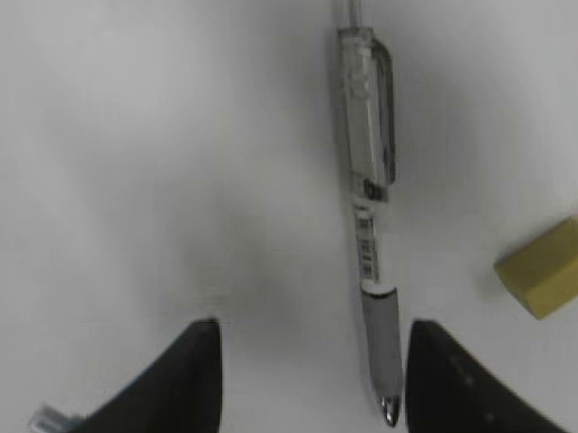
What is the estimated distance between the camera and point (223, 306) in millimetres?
187

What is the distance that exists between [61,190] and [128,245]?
26 mm

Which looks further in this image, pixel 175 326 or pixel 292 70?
pixel 175 326

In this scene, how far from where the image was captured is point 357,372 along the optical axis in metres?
0.202

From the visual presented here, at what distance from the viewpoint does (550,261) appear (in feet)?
0.594

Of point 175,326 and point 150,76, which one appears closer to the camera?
point 150,76

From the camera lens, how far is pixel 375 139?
17.1 cm

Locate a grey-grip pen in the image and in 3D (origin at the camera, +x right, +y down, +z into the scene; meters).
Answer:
(372, 204), at (0.027, -0.004, 0.176)

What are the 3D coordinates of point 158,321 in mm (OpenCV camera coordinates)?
(-43, 35, 186)

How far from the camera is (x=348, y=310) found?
0.193 meters

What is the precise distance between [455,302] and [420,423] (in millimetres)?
95

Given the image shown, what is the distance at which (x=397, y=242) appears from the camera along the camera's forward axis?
0.614ft

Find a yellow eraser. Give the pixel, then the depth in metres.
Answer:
[559,265], 0.178 metres

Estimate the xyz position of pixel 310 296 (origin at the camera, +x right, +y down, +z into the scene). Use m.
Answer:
(0.007, 0.028, 0.190)

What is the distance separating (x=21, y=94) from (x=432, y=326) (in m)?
0.129

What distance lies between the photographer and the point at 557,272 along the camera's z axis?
6.97 inches

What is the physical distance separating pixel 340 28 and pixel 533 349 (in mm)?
137

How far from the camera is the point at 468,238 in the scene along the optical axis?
0.621 feet
